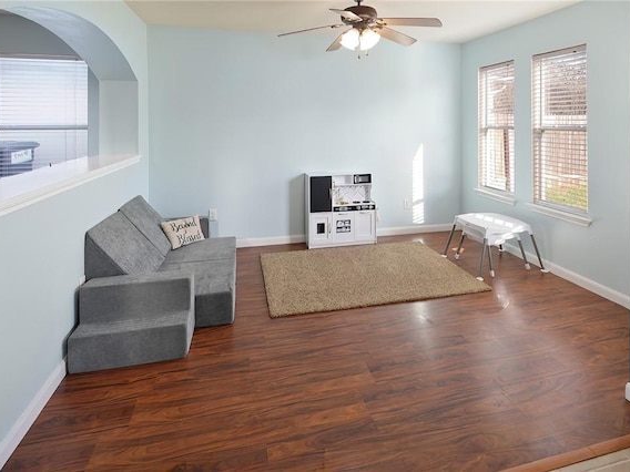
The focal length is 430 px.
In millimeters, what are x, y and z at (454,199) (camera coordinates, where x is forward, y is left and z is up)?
(5870, -1934, 500)

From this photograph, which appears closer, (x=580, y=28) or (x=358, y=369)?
(x=358, y=369)

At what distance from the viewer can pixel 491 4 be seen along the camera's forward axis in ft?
12.5

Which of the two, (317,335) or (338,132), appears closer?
(317,335)

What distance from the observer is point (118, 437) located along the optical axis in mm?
1934

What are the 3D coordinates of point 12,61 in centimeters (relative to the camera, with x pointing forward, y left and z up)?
(471, 329, 190)

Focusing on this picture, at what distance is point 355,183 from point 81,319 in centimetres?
346

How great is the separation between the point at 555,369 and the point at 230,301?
2.10 m

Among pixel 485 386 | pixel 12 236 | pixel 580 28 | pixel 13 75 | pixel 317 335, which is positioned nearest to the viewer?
pixel 12 236

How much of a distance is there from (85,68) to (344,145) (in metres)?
3.09

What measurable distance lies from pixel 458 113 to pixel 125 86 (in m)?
4.07

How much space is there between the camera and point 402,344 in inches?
109

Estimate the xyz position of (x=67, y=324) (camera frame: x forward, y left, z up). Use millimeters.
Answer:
(2496, 1434, -510)

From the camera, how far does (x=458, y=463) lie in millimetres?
1723

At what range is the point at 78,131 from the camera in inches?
194

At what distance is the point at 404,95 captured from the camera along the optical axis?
5485mm

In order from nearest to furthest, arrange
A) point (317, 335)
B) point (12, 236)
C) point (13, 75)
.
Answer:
1. point (12, 236)
2. point (317, 335)
3. point (13, 75)

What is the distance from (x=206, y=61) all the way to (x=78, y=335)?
3.50m

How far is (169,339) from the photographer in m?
2.58

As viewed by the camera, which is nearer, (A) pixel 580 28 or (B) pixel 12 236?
(B) pixel 12 236

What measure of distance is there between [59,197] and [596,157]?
3.97 metres

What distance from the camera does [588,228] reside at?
12.0ft

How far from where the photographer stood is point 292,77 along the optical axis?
5.12 meters
